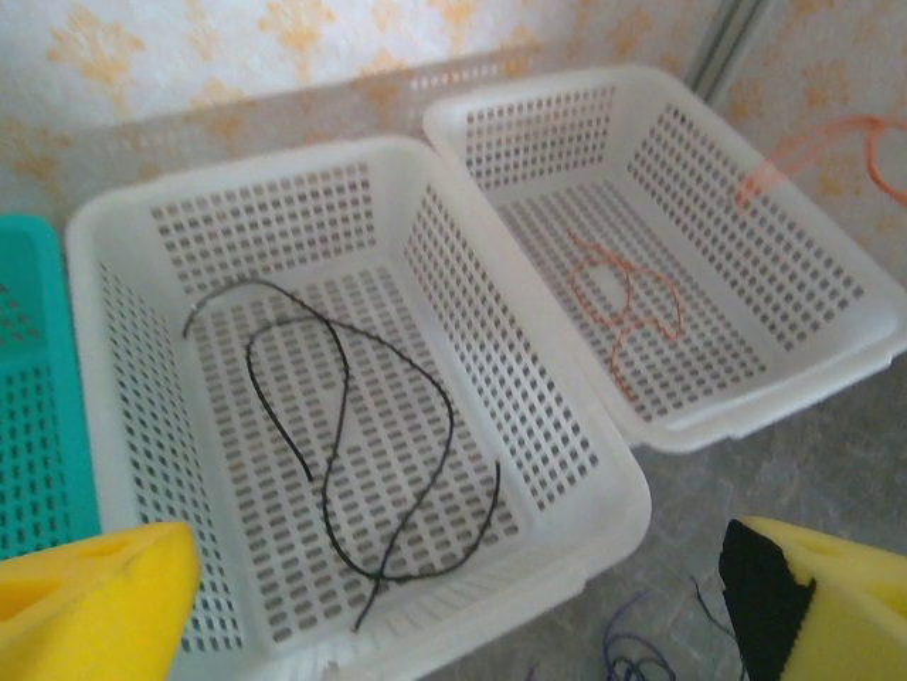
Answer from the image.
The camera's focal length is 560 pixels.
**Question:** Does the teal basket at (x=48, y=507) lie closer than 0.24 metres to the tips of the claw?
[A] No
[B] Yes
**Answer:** A

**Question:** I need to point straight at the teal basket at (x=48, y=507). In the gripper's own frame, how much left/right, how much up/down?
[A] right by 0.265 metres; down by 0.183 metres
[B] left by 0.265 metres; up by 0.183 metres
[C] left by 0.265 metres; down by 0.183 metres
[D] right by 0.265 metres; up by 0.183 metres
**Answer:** C

